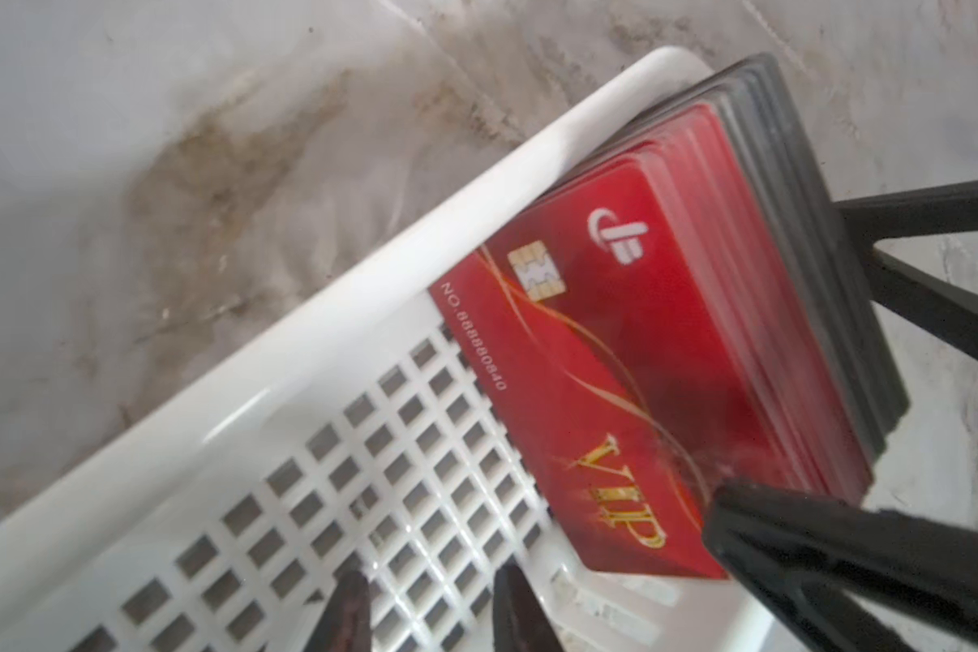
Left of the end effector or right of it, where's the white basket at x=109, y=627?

left

